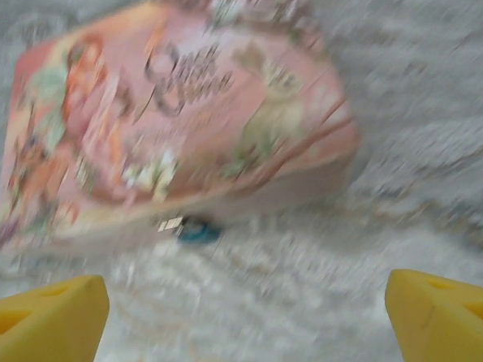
Input: Is the fingertip distance to the pink box at x=170, y=118 shorter than 10 inches? (Y/N)
Output: Y
